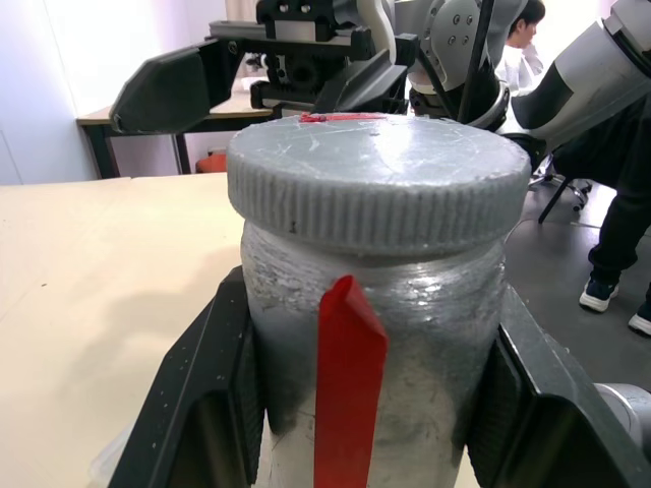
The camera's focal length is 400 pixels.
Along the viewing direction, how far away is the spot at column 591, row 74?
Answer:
286 millimetres
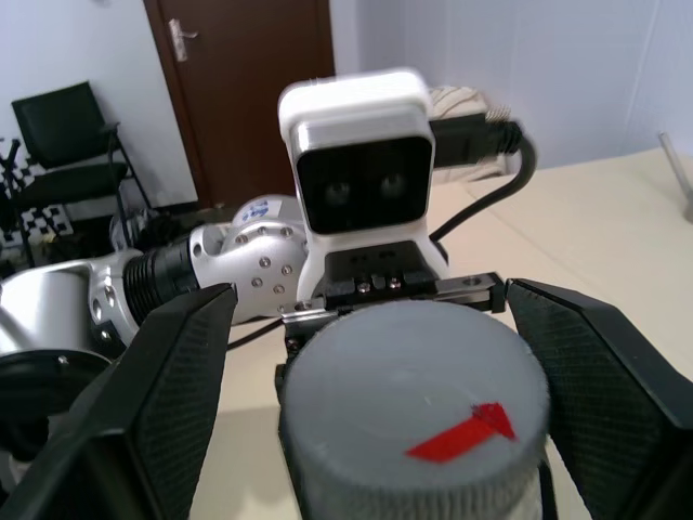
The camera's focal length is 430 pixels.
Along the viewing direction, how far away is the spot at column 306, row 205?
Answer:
141 millimetres
